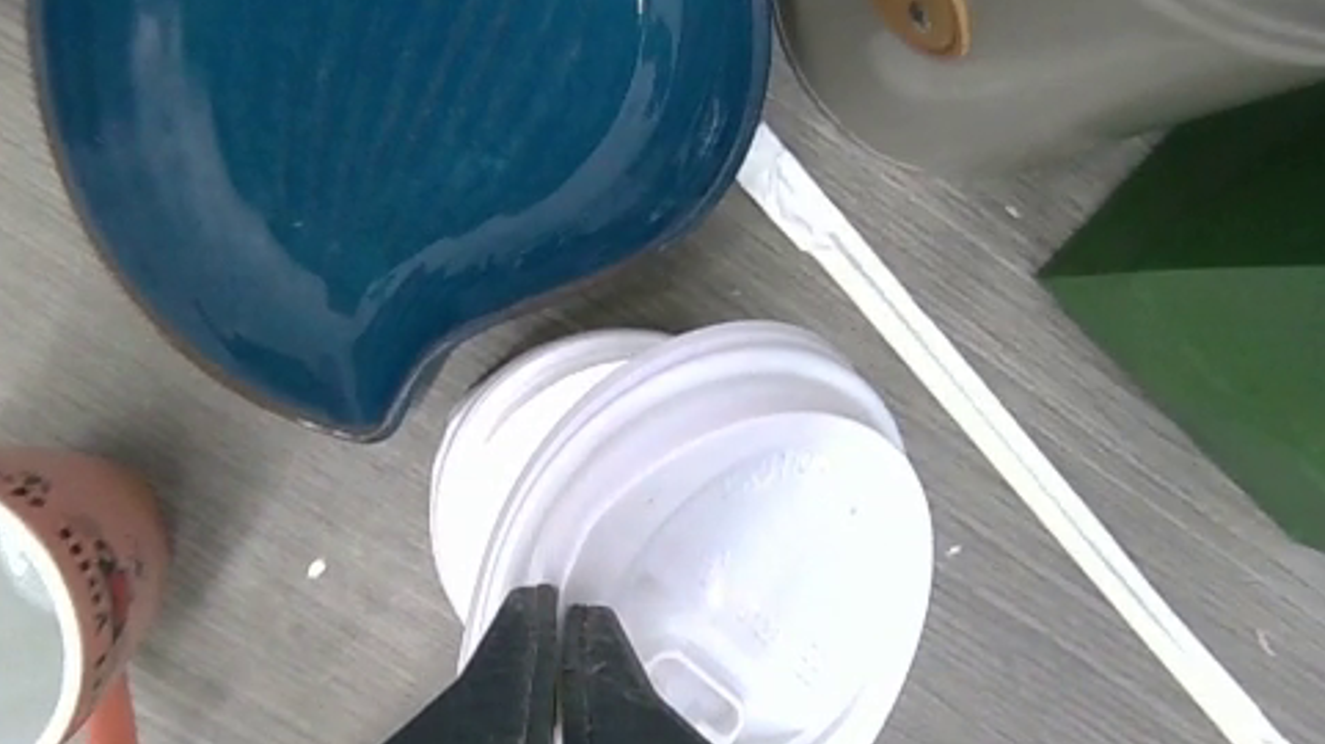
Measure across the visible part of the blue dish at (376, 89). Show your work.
True span ≈ 15.7 cm
Edge pixels: (50, 136), (750, 136)
Span in pixels = 750 − 50 = 700 px
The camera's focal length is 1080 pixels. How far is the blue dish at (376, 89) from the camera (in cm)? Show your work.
Depth = focal length × true span / span in pixels = 1080 × 15.7 / 700 = 24.2 cm
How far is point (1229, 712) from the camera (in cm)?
30.4
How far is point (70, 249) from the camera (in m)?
0.27
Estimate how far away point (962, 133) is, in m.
0.24
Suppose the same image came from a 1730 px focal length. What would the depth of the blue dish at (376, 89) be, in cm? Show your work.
Depth = focal length × true span / span in pixels = 1730 × 15.7 / 700 = 38.8 cm
